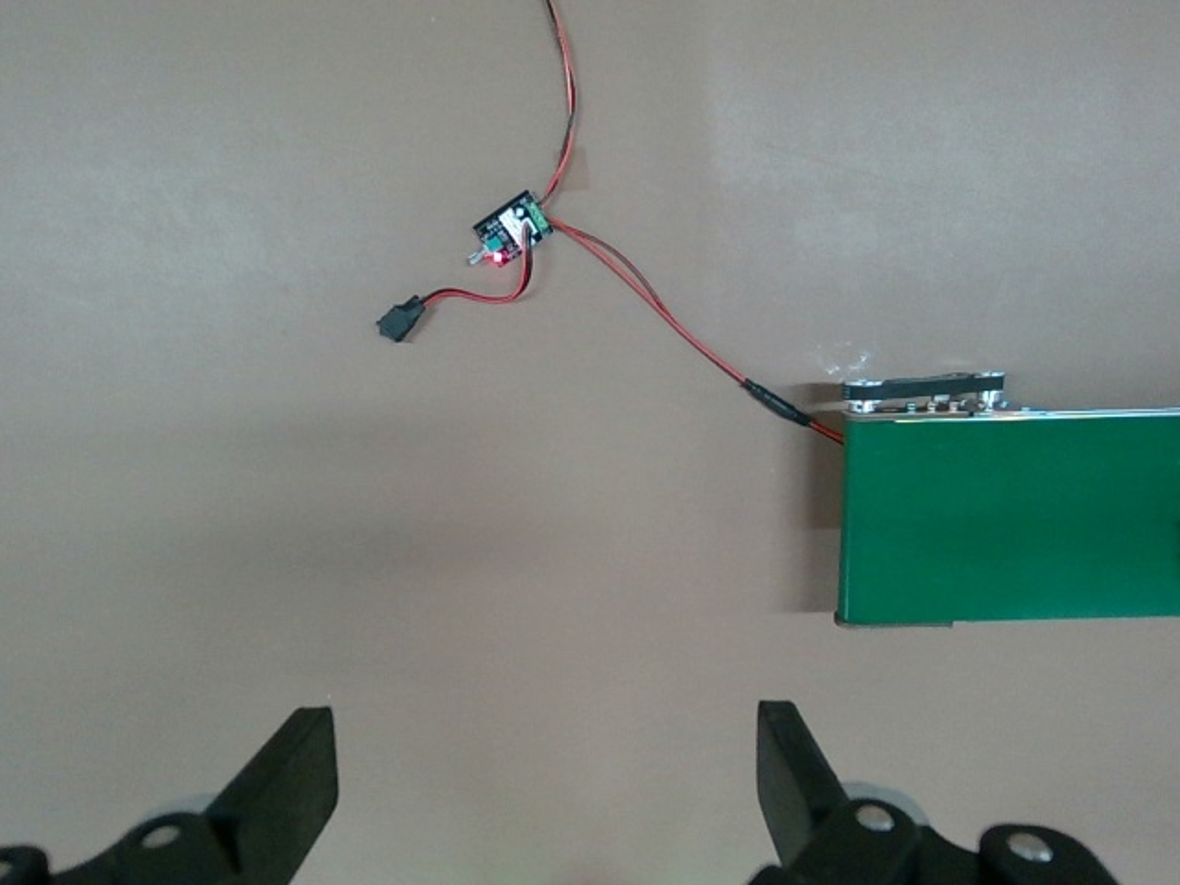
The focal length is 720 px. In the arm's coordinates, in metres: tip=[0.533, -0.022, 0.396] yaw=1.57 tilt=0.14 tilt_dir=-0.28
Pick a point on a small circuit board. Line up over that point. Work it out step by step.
Small circuit board: at (519, 220)
Where the gripper would land: (602, 414)
Error right in the image ≈ -0.056 m
Error up in the image ≈ 0.146 m
Image right, in the arm's axes = (cos(yaw), sin(yaw)) = (cos(1.57), sin(1.57)) = (0.001, 1.000)
Image up, in the arm's axes = (-sin(yaw), cos(yaw)) = (-1.000, 0.001)
Move = error right * image right + error up * image up = -0.056 * (0.001, 1.000) + 0.146 * (-1.000, 0.001) = (-0.146, -0.056) m
Goal = tip + move = (0.533, -0.022) + (-0.146, -0.056) = (0.387, -0.078) m
Distance to move = sqrt((-0.146)^2 + (-0.056)^2) = 0.156 m
Lined up before moving (within 0.02 m)? 0.156 >= 0.02, so no
